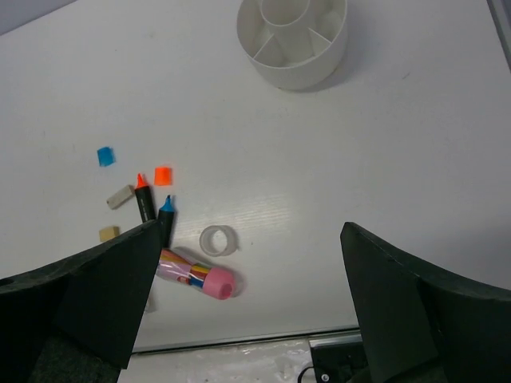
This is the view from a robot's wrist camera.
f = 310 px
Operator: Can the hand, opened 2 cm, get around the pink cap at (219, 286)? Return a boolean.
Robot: False
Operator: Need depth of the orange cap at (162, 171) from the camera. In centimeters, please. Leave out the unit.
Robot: 53
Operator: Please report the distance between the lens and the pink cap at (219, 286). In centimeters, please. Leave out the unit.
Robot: 45
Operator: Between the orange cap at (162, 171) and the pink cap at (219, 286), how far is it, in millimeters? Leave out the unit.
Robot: 218
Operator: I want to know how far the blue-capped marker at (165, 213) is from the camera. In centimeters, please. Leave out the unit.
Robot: 52
